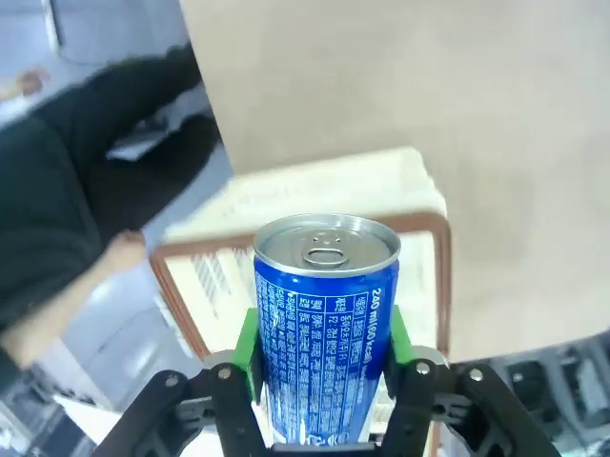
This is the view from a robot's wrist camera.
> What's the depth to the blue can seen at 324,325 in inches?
About 4.2 inches
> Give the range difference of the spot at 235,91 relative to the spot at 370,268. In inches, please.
About 11.9 inches
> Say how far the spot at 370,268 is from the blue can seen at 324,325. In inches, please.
About 0.9 inches
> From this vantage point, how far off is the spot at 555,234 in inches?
About 15.6 inches
